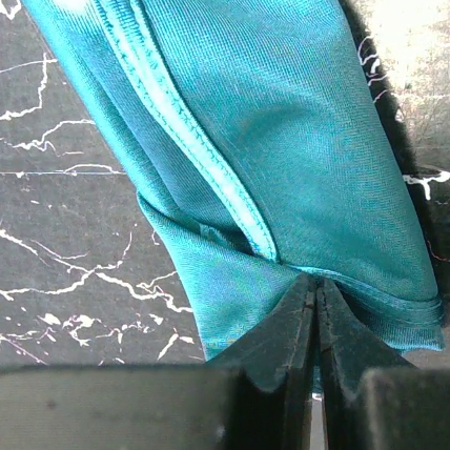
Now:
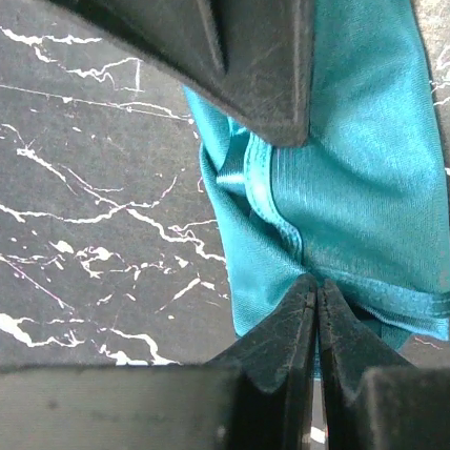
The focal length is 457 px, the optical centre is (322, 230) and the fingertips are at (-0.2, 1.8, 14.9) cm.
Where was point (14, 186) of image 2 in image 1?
out of view
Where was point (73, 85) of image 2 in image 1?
[21, 160]
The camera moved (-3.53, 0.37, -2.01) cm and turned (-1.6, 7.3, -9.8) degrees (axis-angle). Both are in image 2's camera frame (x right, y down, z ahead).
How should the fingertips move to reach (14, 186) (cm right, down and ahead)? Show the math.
In image 1: out of view, so can't triangulate
Depth by eye ≈ 21.2 cm
Right of the camera ≈ -14.5 cm
Down from the camera ≈ -2.1 cm
Offset = (right, down, depth) - fingertips = (-14.5, -2.1, 21.2) - (-0.2, 1.8, 14.9) = (-14.3, -3.9, 6.3) cm
Is that point where the fingertips would close? no
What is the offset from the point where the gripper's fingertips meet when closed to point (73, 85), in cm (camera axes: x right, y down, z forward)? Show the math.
In image 1: (21, 160)
Lens distortion: small
Corrected for the turn = (21, 160) rotated by (1.6, -7.3, 9.8) degrees = (-53, 78)
Parallax in x = -53 - 73 = -126 px
Pixels from centre = -53 - 322 = -375 px
Depth = (focal length × move right - pixels from centre × move ahead) / parallax = (457 × (-3.53) - (-375) × (-2.01)) / (-126) = (-1613.21 - 753.75) / (-126) = -2366.96 / (-126) = 18.8 cm
Right of the camera ≈ -10.5 cm
Down from the camera ≈ -6.0 cm
Offset = (right, down, depth) - fingertips = (-10.5, -6.0, 18.8) - (-0.2, 1.8, 14.9) = (-10.3, -7.8, 3.9) cm
Is that point where the fingertips would close? no
